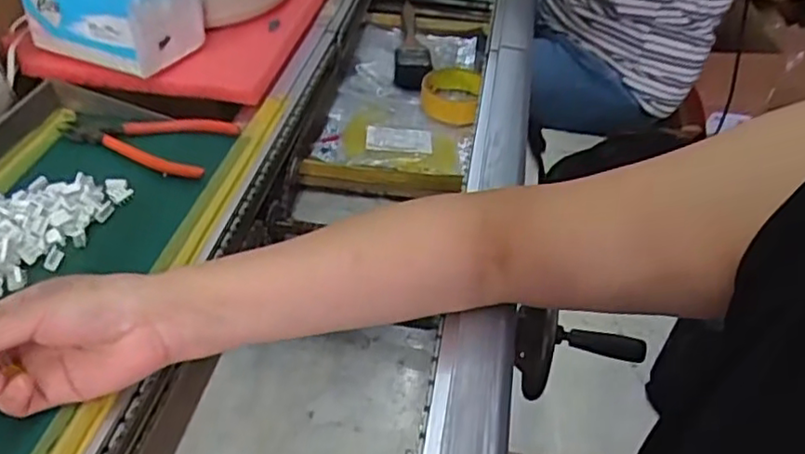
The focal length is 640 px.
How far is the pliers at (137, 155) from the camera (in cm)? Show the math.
Opposite edges: (62, 132), (240, 132)
Actual size across the line of sight ≈ 15.7 cm
Size in pixels = 240 - 62 = 178 px
Distance = focal length × actual size / size in pixels = 640 × 15.7 / 178 = 56.4 cm
